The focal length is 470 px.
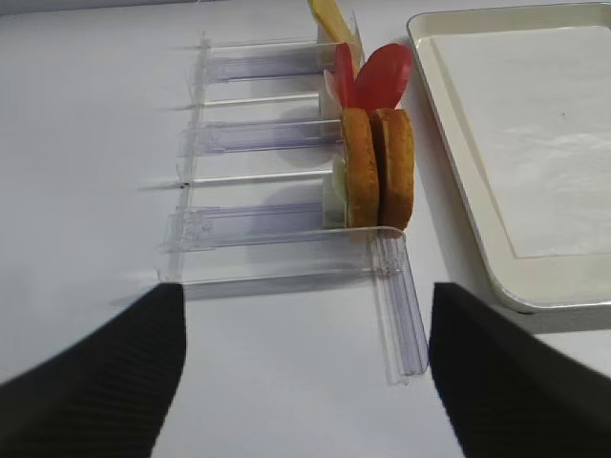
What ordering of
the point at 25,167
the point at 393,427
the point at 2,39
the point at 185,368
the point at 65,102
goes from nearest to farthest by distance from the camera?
the point at 393,427, the point at 185,368, the point at 25,167, the point at 65,102, the point at 2,39

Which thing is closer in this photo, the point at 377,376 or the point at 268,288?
the point at 377,376

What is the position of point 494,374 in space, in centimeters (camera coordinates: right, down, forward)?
(3.4, 3.0, 8.5)

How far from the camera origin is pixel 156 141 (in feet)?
1.510

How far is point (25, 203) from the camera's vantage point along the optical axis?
0.418 meters

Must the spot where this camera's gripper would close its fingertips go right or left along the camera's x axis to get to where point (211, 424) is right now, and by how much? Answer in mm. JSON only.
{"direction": "left", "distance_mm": 61}

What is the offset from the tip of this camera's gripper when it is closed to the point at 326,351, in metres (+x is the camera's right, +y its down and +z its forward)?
(0.012, 0.071, 0.201)

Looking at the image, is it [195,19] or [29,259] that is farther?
[195,19]

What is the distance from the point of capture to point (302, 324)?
0.335 m

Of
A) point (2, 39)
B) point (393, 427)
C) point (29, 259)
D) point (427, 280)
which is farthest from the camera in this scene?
point (2, 39)

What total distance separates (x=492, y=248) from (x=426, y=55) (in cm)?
25.5

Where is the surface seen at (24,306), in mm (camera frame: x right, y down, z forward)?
(-212, 75, 353)

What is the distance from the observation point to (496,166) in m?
0.415

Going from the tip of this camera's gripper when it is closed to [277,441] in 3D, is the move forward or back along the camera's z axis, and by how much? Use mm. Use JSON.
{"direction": "forward", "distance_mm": 168}

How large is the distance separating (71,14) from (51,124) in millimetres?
223

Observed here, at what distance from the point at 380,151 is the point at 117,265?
224 mm

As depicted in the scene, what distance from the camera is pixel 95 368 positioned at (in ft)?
0.252

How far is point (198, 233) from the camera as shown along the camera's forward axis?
0.389m

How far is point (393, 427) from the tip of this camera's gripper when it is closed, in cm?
20.8

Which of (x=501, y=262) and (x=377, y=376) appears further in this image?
(x=501, y=262)

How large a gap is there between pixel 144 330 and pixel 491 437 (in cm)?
6.8

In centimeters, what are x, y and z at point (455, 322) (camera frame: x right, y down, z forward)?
(3.2, 2.5, 10.1)

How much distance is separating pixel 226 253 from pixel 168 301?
0.897ft

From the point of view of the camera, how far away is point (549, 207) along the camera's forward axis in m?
0.385

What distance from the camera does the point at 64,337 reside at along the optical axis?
13.28 inches

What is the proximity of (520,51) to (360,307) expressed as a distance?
362 mm

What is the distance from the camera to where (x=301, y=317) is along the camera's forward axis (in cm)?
33.9
